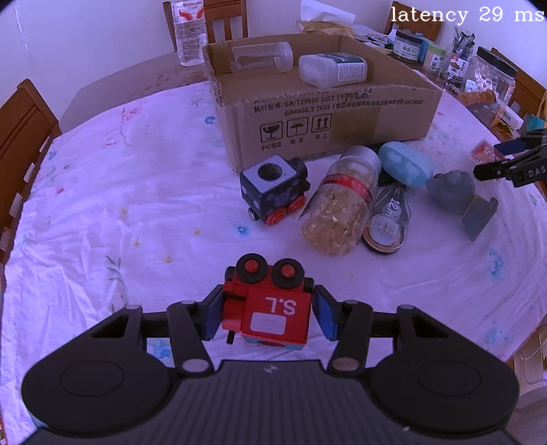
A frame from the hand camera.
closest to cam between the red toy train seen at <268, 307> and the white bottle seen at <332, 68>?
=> The red toy train
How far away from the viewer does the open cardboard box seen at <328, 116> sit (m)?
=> Around 0.208 metres
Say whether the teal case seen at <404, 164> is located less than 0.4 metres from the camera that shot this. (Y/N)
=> Y
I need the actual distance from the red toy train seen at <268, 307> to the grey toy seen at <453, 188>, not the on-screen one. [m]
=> Around 0.188 metres
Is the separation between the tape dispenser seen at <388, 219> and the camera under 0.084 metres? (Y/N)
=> N
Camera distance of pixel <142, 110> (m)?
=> Around 0.319 metres
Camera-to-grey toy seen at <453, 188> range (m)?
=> Around 0.181 metres
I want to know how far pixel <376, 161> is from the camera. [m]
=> Around 0.197 metres
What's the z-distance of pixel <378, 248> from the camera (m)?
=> Around 0.186 metres
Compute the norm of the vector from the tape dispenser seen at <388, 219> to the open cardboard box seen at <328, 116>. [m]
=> Around 0.105 metres
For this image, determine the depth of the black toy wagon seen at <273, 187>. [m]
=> Around 0.167 metres
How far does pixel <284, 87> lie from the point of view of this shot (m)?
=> Around 0.319 metres
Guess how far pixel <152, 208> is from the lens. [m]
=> Around 0.215 metres
